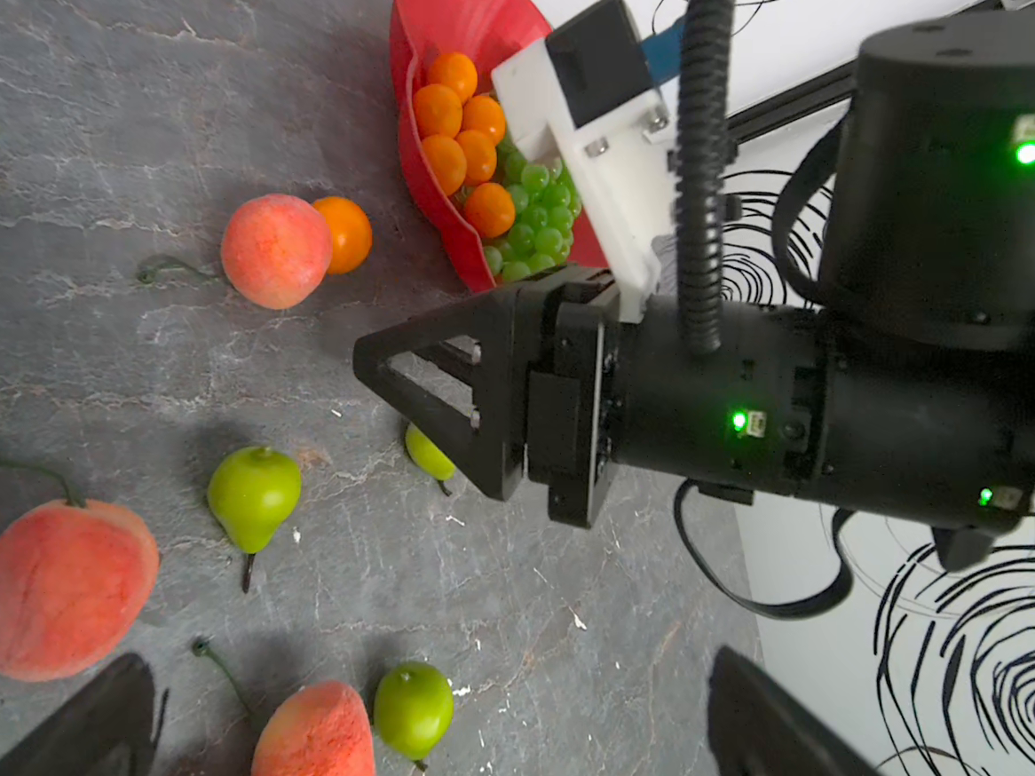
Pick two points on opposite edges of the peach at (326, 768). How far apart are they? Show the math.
Physical size ≈ 3.7 cm
Edges: (251, 768), (374, 768)
Apparent size = 374 - 251 = 123 px
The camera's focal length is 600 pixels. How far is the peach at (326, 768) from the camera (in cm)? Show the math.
Depth = focal length × physical size / apparent size = 600 × 3.7 / 123 = 18.0 cm
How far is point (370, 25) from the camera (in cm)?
35.9
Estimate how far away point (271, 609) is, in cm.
22.1
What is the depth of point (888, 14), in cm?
68.3
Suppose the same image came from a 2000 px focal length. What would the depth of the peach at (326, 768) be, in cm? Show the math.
Depth = focal length × physical size / apparent size = 2000 × 3.7 / 123 = 60.2 cm
